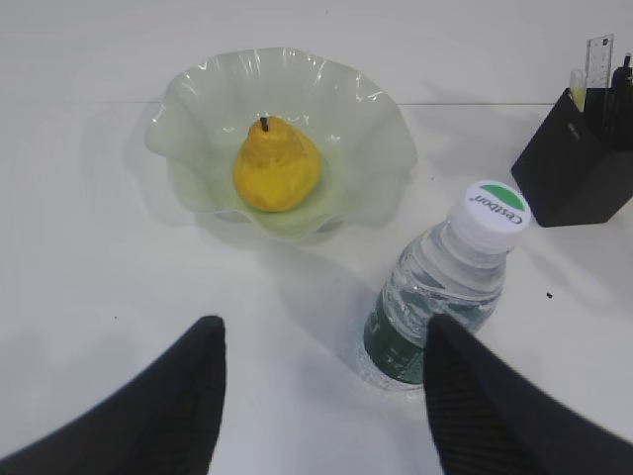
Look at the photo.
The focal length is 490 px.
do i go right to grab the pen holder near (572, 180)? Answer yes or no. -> Yes.
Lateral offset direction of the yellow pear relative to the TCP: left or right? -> Left.
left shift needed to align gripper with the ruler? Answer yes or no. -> No.
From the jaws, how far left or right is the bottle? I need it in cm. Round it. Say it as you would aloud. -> Six centimetres to the right.
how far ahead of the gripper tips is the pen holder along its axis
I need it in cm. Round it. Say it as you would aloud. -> Thirty centimetres.
